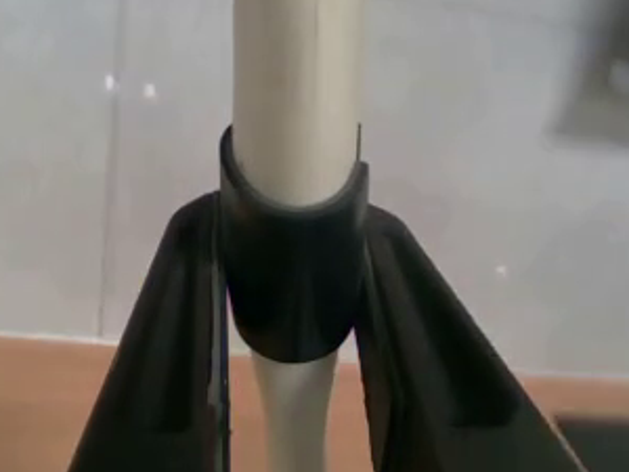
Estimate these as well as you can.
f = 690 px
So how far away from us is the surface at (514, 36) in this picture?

663 mm

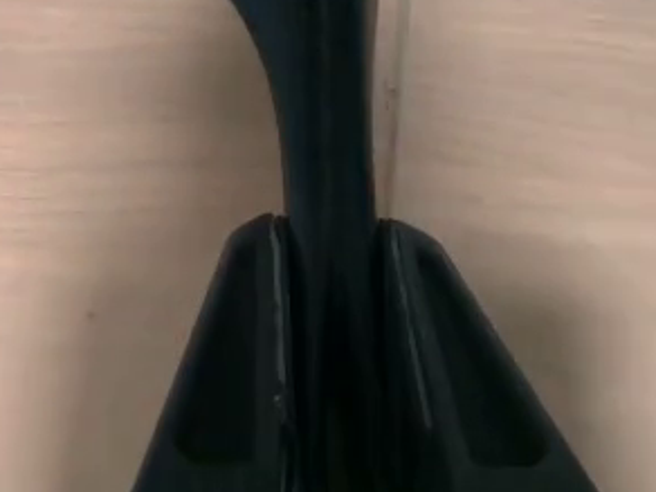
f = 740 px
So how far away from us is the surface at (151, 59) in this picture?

218 mm

